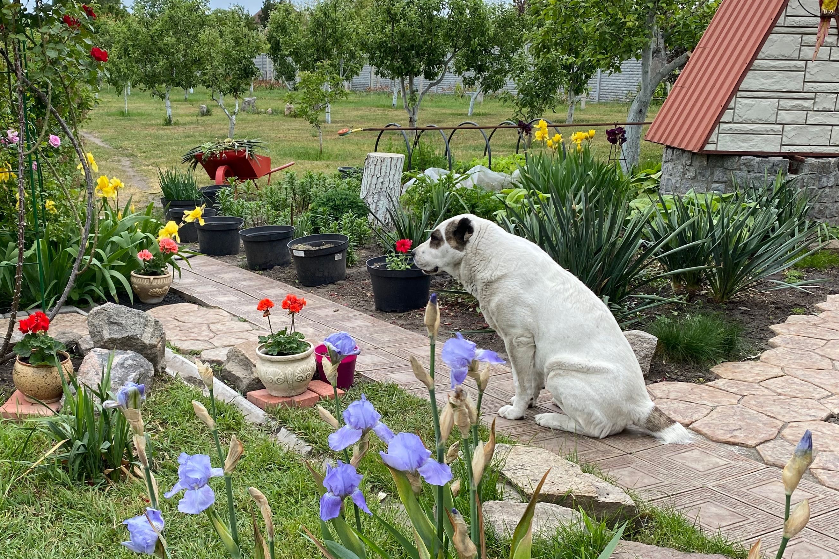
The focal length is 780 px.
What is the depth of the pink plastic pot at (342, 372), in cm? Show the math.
Endpoints: (316, 345), (346, 390)
True span ≈ 32.1 cm
Span in pixels = √((346 − 316)² + (390 − 345)²) = 54 px
Distance from the camera = focal length × true span ÷ span in pixels = 780 × 32.1 ÷ 54 = 463.7 cm
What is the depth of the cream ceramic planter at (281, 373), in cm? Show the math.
Endpoints: (256, 370), (314, 370)
True span ≈ 34.1 cm
Span in pixels = 314 − 256 = 58 px
Distance from the camera = focal length × true span ÷ span in pixels = 780 × 34.1 ÷ 58 = 458.6 cm
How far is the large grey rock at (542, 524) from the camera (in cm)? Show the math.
Endpoints: (484, 518), (582, 522)
True span ≈ 37.2 cm
Span in pixels = √((582 − 484)² + (522 − 518)²) = 98 px
Distance from the camera = focal length × true span ÷ span in pixels = 780 × 37.2 ÷ 98 = 296.1 cm
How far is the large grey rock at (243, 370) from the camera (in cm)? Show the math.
Endpoints: (231, 347), (244, 394)
True span ≈ 30.4 cm
Span in pixels = √((244 − 231)² + (394 − 347)²) = 49 px
Distance from the camera = focal length × true span ÷ span in pixels = 780 × 30.4 ÷ 49 = 483.9 cm
